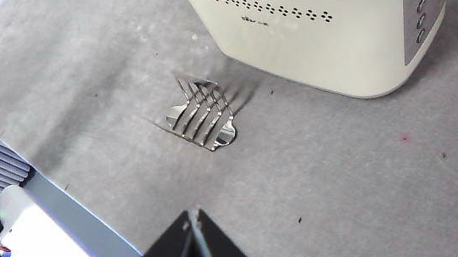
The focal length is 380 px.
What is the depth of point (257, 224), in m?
0.417
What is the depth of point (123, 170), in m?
0.533
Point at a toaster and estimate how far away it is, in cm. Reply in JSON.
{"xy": [337, 18], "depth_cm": 30.4}
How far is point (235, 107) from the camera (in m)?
0.492
